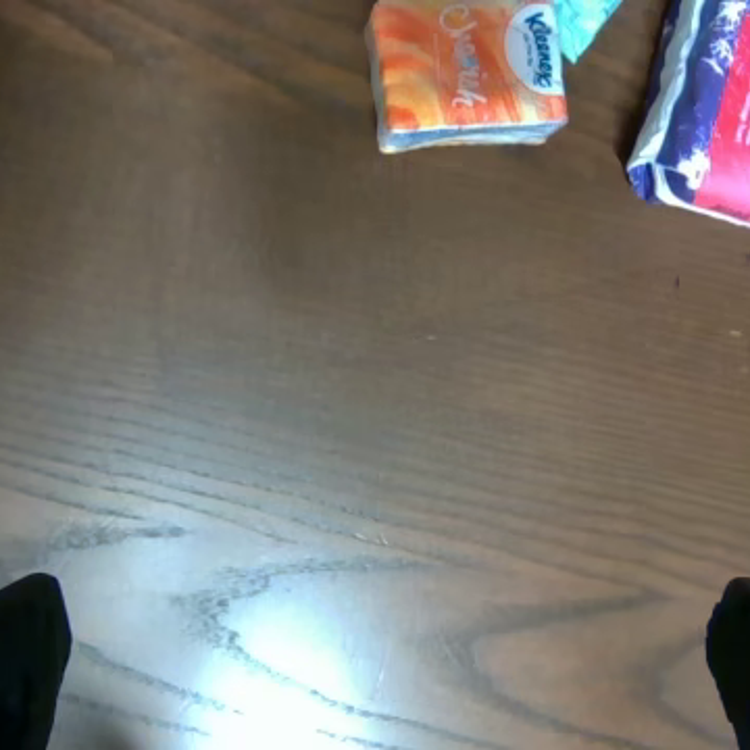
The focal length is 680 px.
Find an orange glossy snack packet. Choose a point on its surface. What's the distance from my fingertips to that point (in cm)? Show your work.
Where the fingertips would meet: pixel (376, 615), depth ~ 9.5 cm
Orange glossy snack packet: pixel (465, 55), depth ~ 25.5 cm
Forward = object depth - fingertip depth = 25.5 - 9.5 = 16.0 cm
Right of the fingertips ~ 3.2 cm
Down from the fingertips ~ -15.5 cm
Distance = sqrt(forward**2 + right**2 + down**2) = sqrt(16.0**2 + 3.2**2 + (-15.5)**2) = 22.5 cm
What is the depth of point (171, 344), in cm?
28.0
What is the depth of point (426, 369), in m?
0.295
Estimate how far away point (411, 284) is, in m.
0.291
